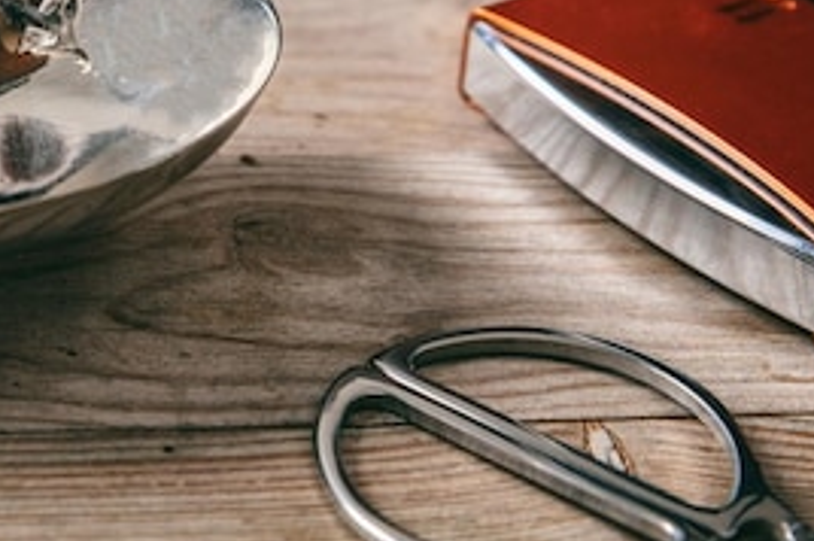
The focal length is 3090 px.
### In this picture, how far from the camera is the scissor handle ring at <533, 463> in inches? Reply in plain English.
I'd estimate 12.2 inches.

